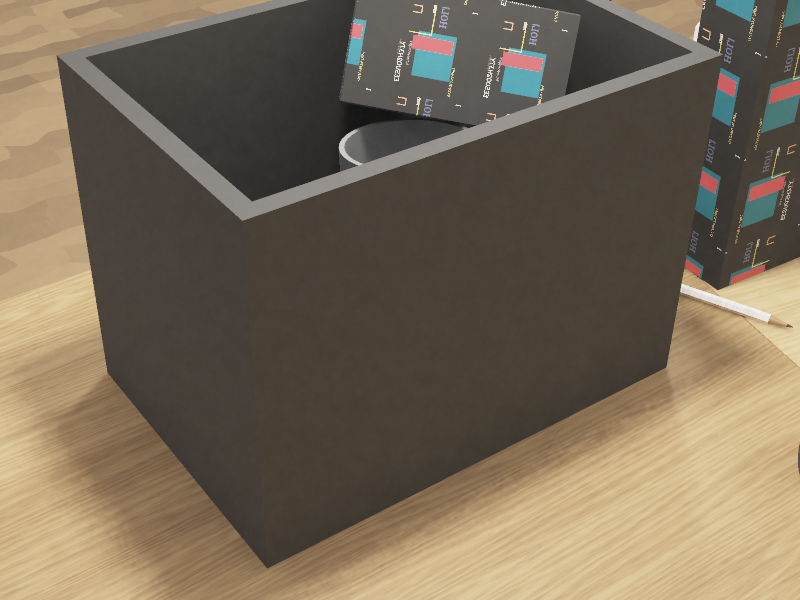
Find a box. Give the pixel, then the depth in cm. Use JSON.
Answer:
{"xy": [457, 57], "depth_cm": 69.3}

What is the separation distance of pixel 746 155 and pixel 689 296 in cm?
11.0

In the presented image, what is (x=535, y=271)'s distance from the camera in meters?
0.675

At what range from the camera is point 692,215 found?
2.422ft

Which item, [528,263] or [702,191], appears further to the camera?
[702,191]

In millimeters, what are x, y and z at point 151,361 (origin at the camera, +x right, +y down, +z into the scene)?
(-142, 35, 710)

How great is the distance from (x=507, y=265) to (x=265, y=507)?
0.586 ft

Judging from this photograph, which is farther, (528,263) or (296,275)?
(528,263)

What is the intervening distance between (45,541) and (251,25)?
1.022 ft

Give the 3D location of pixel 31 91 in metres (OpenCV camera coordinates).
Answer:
(-0.766, -0.434, 2.585)

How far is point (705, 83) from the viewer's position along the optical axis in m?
0.682

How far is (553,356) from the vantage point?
72.5cm

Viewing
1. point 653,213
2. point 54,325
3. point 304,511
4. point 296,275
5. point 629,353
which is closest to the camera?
point 296,275

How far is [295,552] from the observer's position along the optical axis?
0.672 m

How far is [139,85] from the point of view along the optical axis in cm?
69.2

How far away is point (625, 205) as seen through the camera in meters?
0.694

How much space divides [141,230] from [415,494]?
215 mm

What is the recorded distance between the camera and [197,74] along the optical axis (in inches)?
27.99
